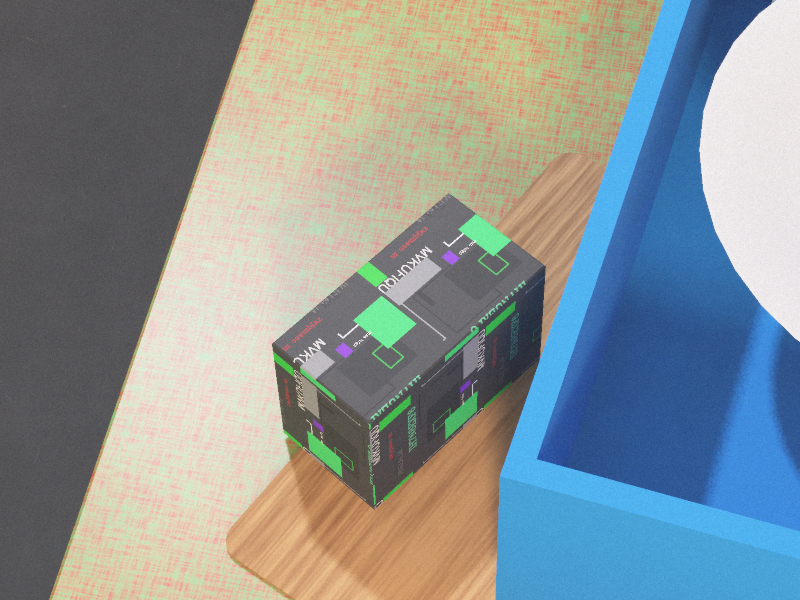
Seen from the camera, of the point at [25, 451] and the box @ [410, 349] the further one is the point at [25, 451].
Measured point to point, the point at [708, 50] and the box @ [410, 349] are 29 cm apart.
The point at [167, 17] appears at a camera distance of 205 cm.
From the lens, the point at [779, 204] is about 99 cm away.
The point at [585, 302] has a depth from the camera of 91 cm.
